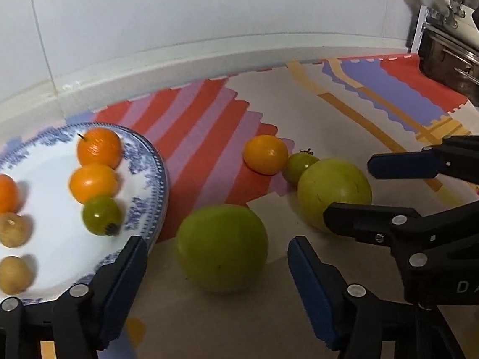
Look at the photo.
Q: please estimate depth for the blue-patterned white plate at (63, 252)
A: 0.153 m
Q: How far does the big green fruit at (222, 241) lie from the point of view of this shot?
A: 0.119 m
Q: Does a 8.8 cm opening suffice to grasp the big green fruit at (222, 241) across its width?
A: yes
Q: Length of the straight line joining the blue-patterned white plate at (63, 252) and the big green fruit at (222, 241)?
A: 0.119 m
